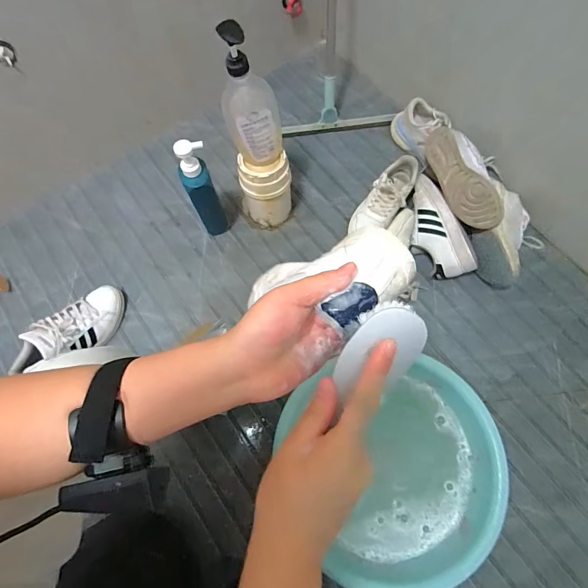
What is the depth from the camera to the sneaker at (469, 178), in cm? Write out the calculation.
Edge pixels: (438, 127), (487, 230)
Real size across the line of sight ≈ 25.6 cm
Size in the image = √((487 − 438)² + (230 − 127)²) = 114 px
Focal length ≈ 350 px
Distance from the camera = focal length × real size ÷ size in the image = 350 × 25.6 ÷ 114 = 78.6 cm
